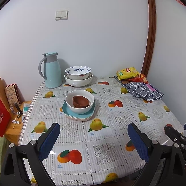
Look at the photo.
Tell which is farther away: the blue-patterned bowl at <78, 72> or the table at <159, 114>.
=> the blue-patterned bowl
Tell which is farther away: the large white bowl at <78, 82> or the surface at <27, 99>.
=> the surface at <27, 99>
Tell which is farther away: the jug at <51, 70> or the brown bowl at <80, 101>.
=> the jug
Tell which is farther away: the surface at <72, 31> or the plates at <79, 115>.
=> the surface at <72, 31>
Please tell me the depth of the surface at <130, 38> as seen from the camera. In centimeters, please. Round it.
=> about 62 cm
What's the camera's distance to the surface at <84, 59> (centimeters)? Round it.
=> about 65 cm
